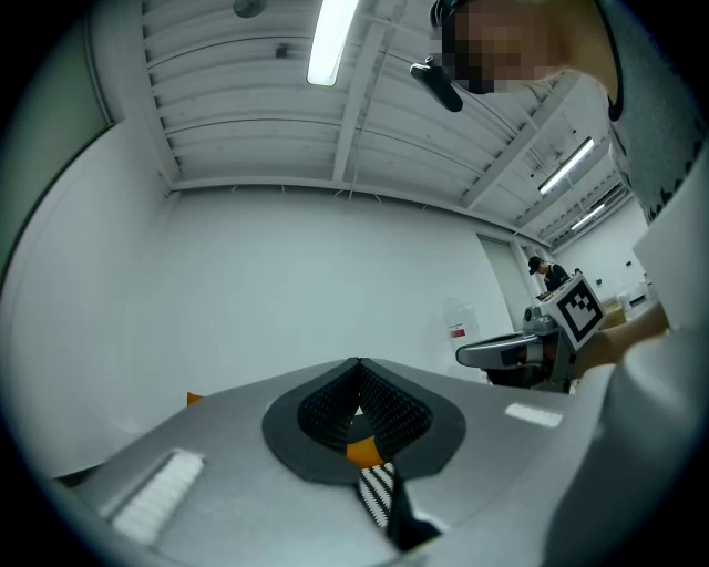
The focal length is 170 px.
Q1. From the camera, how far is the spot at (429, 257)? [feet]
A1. 5.5 ft

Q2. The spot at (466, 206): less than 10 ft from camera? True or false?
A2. True

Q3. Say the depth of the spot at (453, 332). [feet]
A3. 4.1 ft

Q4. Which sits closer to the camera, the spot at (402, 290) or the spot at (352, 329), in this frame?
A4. The spot at (352, 329)

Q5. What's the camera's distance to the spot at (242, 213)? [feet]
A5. 4.4 ft

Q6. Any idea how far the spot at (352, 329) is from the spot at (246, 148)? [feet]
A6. 6.3 ft

